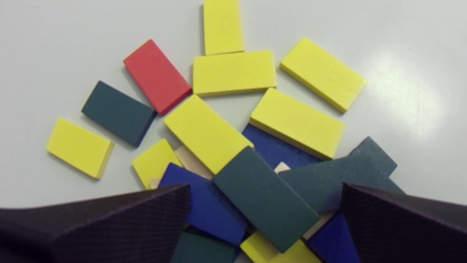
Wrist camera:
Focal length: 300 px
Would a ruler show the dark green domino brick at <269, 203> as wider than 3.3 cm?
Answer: No.
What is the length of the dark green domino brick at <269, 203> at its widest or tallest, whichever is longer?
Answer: 4.1 cm.
